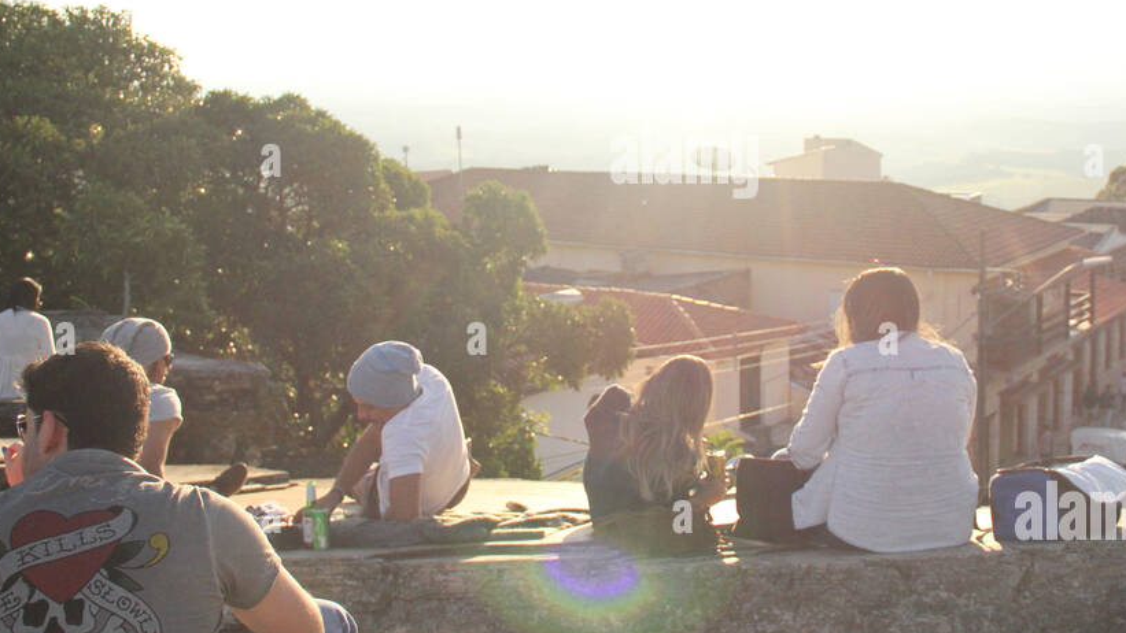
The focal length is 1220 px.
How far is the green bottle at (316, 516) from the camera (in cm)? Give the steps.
Endpoints: (312, 483), (311, 549)
True span ≈ 25.4 cm
Apparent span = √((312 - 311)² + (549 - 483)²) = 66 px
Depth = focal length × true span / apparent span = 1220 × 25.4 / 66 = 469.5 cm
